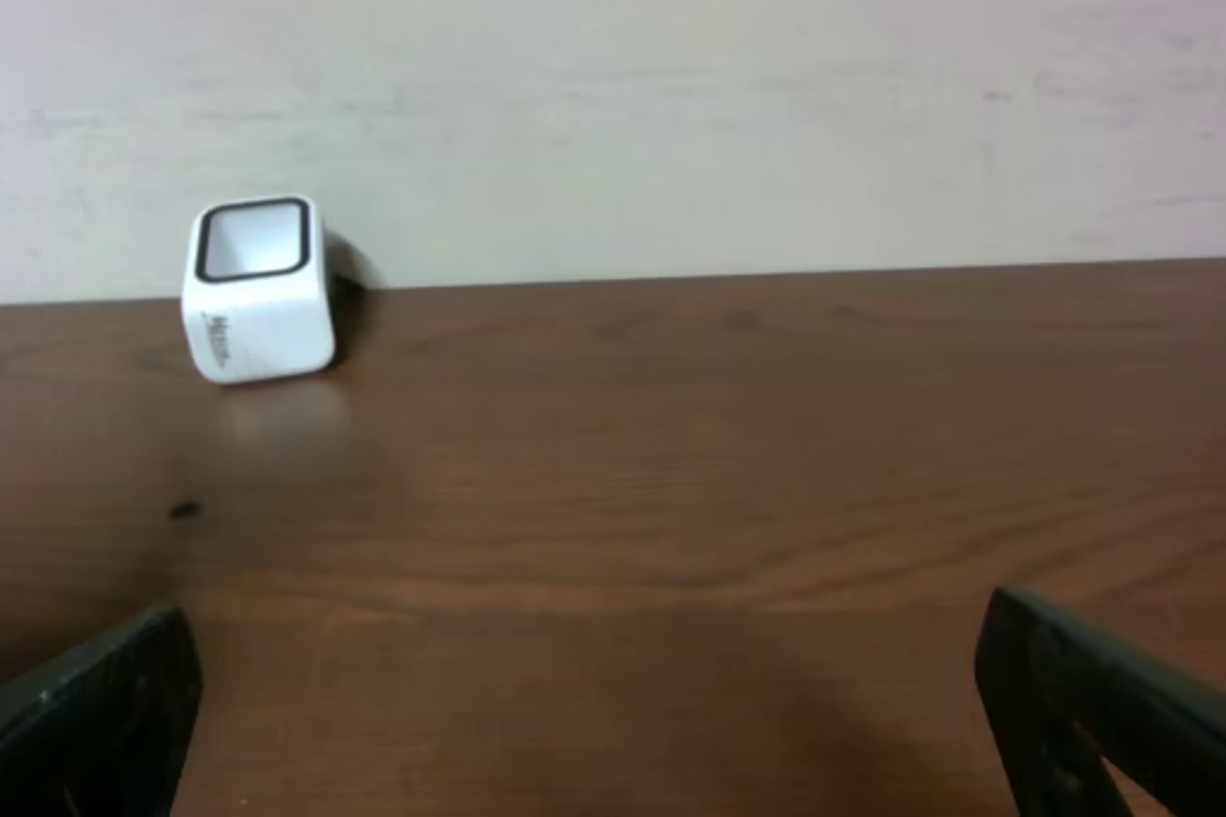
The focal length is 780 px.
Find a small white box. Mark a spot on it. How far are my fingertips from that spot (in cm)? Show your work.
Where the fingertips would meet: pixel (572, 668), depth: about 9.5 cm
Small white box: pixel (259, 283), depth: about 47.1 cm
Forward = object depth - fingertip depth = 47.1 - 9.5 = 37.6 cm
Right of the fingertips: about -19.1 cm
Down from the fingertips: about -9.6 cm
Total distance = sqrt(forward^2 + right^2 + down^2) = sqrt(37.6^2 + (-19.1)^2 + (-9.6)^2) = 43.3 cm
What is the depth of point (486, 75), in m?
0.529
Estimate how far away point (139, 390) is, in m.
0.499
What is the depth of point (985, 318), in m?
0.519
